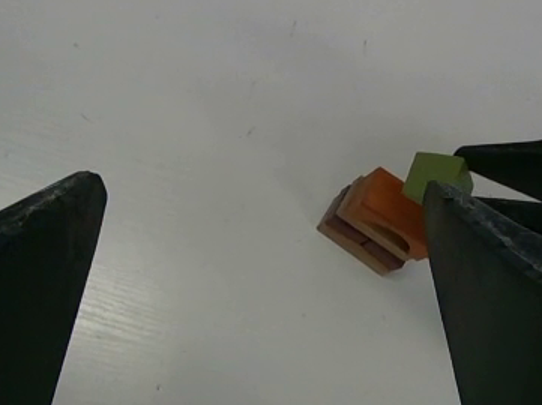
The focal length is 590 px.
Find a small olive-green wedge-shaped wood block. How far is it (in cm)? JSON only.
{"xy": [431, 165], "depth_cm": 33.2}
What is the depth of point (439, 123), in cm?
49.4
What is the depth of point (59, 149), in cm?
39.6
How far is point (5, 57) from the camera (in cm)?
40.8
